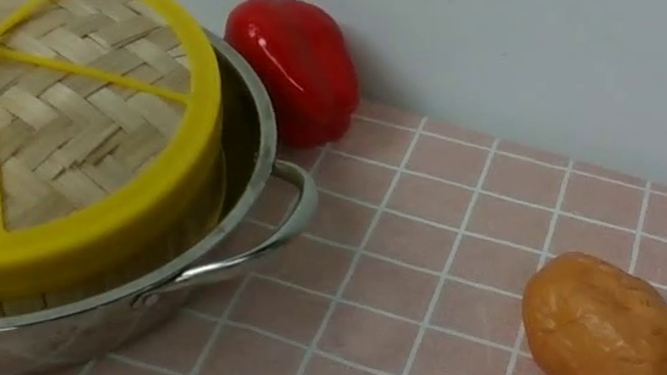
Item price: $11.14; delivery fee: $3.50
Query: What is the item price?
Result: $11.14
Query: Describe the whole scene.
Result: A metal pot with a looped handle is at the left, with a woven, yellow-rimmed steamer inside it. Behind it is a shiny red object that looks like a pepper, and a round orange-brown object that looks like a bun is at the lower right. They rest on a pink surface with a pale grid of lines, in front of a plain light wall.
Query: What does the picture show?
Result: A metal pot holding a yellow-rimmed woven steamer sits on a pink tiled surface, with a shiny red pepper-like object and a round orange-brown object nearby.
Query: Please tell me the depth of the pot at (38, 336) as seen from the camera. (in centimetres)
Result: Roughly 47 centimeters.
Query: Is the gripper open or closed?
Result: Can't tell; no gripper is visible.
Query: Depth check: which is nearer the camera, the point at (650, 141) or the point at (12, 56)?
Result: The point at (12, 56).
